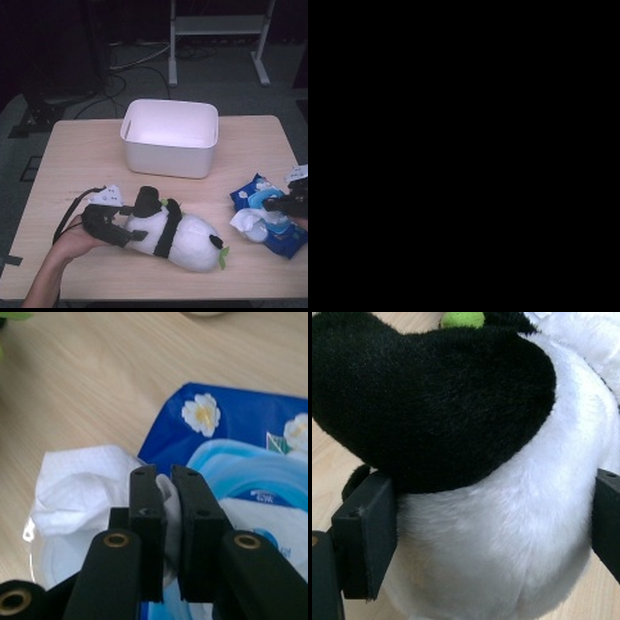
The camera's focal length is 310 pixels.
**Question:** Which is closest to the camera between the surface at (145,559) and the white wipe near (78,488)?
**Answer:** the surface at (145,559)

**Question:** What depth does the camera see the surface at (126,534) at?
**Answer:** approx. 7.4 cm

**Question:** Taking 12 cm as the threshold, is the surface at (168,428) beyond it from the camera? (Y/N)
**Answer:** Y

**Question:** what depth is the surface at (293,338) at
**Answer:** approx. 25.6 cm

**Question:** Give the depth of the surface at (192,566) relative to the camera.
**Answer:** approx. 7.9 cm

